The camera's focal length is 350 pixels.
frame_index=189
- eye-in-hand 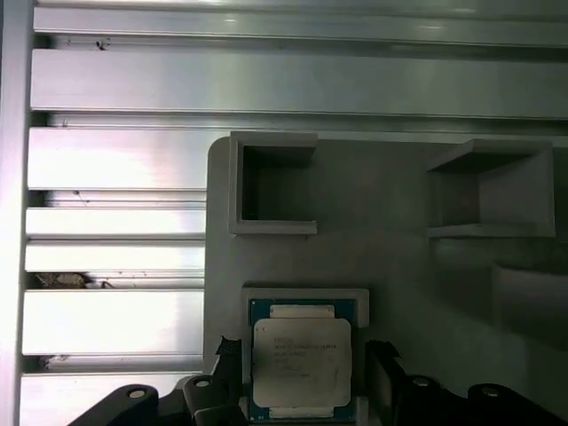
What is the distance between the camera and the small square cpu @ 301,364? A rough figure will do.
15 centimetres
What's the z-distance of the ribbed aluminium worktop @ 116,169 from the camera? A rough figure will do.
17 centimetres
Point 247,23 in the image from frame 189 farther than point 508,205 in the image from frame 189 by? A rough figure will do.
3 centimetres
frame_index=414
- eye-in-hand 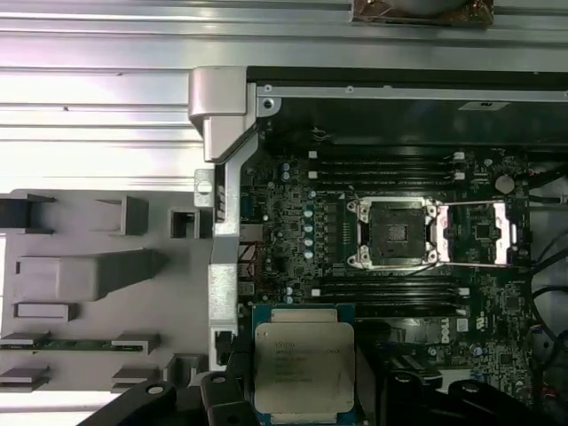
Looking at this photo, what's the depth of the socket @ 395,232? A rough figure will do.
36 centimetres
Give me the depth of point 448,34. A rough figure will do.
40 centimetres
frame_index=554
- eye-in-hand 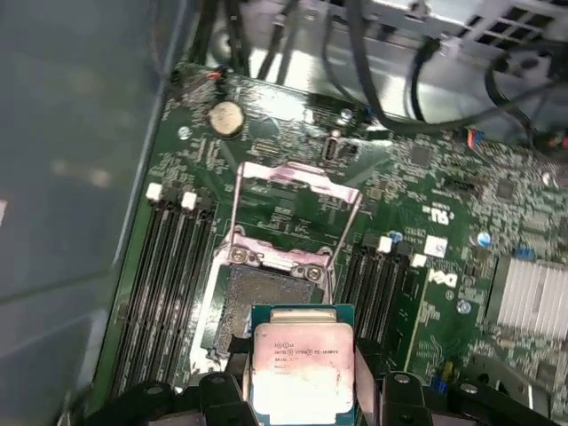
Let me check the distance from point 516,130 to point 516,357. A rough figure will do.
15 centimetres
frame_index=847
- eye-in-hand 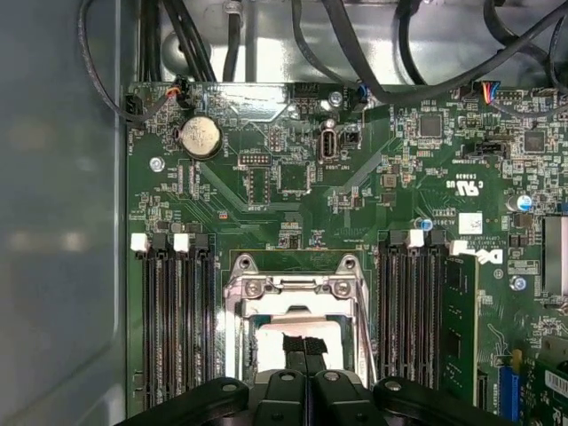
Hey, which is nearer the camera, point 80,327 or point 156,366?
point 80,327
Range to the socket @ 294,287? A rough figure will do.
18 centimetres
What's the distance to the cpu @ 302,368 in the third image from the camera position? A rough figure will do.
15 centimetres
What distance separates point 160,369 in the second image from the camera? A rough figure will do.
36 centimetres
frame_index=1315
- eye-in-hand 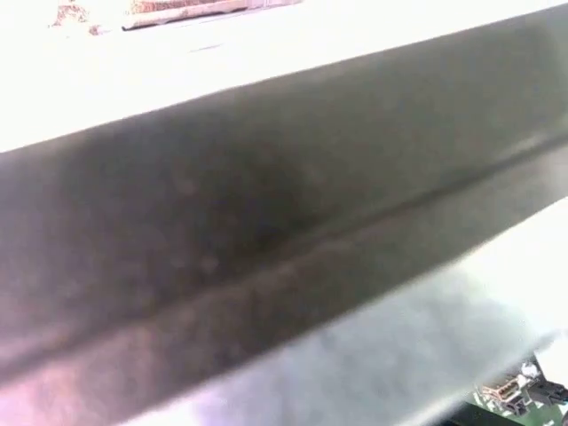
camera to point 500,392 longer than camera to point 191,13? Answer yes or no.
no
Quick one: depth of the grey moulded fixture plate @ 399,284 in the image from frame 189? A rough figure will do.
17 centimetres
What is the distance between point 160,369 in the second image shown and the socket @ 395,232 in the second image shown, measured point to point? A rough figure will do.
28 centimetres
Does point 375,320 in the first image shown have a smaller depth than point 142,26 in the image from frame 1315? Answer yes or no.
yes
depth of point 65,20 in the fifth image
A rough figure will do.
18 centimetres
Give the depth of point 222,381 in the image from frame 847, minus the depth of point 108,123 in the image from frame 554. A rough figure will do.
-6 centimetres
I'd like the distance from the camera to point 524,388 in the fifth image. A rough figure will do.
19 centimetres
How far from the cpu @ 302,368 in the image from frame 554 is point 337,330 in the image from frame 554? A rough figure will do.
2 centimetres
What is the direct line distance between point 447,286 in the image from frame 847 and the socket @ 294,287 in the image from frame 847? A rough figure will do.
8 centimetres
